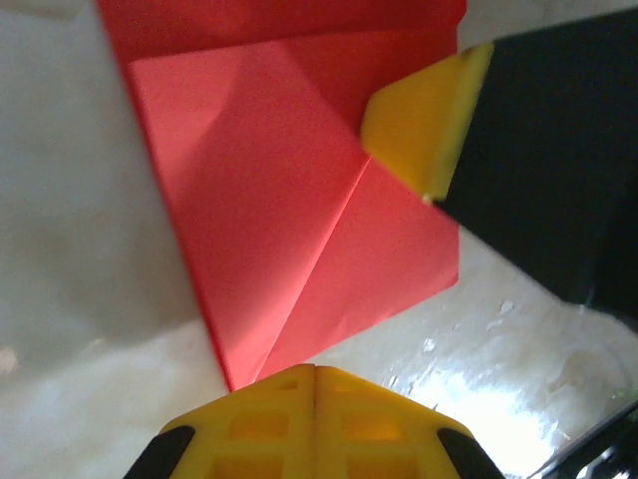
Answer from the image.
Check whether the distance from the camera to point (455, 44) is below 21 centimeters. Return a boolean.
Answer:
true
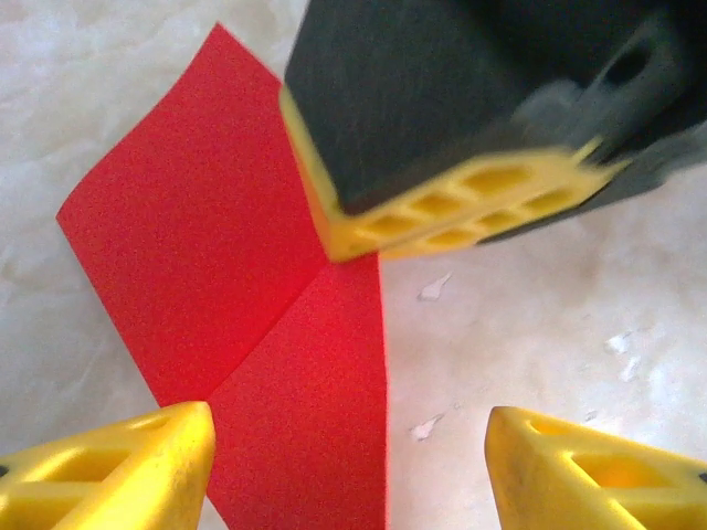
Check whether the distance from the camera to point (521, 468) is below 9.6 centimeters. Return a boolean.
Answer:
true
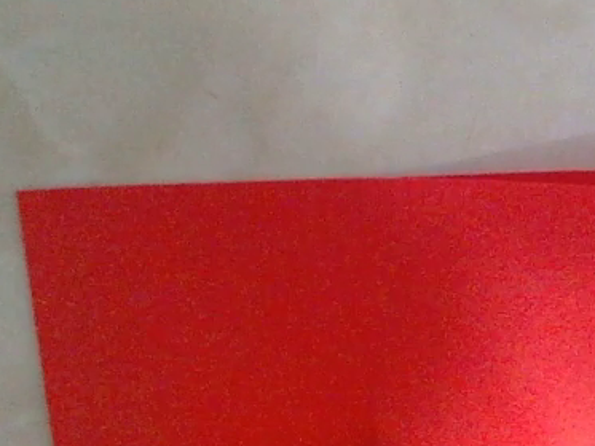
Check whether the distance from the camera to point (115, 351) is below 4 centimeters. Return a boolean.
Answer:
false
